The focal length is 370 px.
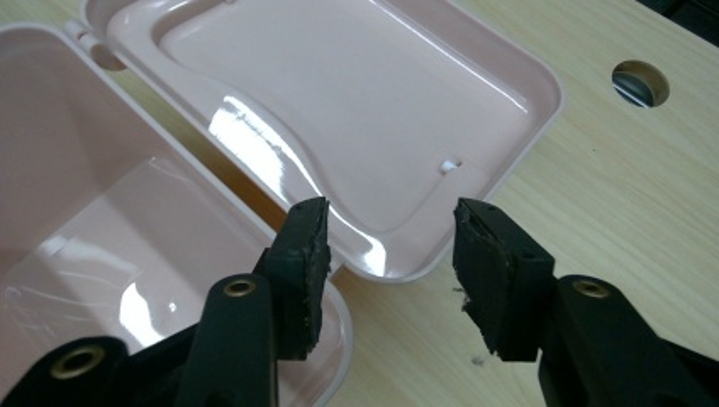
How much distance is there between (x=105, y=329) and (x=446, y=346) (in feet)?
0.74

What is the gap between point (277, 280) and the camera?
7.4 centimetres

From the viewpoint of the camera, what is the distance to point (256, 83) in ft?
0.65

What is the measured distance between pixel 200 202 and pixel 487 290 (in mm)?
240

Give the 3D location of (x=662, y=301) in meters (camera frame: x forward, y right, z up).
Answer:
(0.259, 0.215, -0.070)

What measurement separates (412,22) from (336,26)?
0.05 m

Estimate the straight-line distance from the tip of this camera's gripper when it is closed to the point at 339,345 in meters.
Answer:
0.05

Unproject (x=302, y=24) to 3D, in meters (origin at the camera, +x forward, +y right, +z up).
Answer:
(0.221, -0.034, 0.108)

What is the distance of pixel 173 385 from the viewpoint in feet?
0.20

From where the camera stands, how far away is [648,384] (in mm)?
47

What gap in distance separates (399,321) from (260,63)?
0.18 meters

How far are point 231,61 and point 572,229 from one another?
0.26 m

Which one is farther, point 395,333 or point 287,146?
point 395,333

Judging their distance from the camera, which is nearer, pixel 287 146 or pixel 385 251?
pixel 385 251

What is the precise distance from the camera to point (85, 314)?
245 mm

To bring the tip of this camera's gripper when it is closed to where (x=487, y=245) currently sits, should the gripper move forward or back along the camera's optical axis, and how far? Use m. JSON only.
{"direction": "back", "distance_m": 0.031}

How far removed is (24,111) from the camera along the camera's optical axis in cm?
19.3

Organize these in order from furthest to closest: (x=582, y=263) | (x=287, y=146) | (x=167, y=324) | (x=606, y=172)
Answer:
(x=606, y=172)
(x=582, y=263)
(x=167, y=324)
(x=287, y=146)

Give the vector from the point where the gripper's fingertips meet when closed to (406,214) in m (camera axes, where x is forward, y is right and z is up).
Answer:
(0.060, 0.013, 0.001)

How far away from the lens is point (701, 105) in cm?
31.4

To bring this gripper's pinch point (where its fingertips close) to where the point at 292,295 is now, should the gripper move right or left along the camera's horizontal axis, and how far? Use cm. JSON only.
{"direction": "left", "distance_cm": 2.2}

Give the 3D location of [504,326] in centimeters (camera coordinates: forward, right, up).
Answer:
(7.4, 2.9, -2.5)

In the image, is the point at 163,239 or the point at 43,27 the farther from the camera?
the point at 163,239

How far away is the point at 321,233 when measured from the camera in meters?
0.09

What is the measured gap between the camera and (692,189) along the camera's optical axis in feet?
0.95

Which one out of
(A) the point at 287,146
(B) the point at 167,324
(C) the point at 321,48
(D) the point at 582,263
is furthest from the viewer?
(D) the point at 582,263

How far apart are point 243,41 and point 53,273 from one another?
0.21 meters
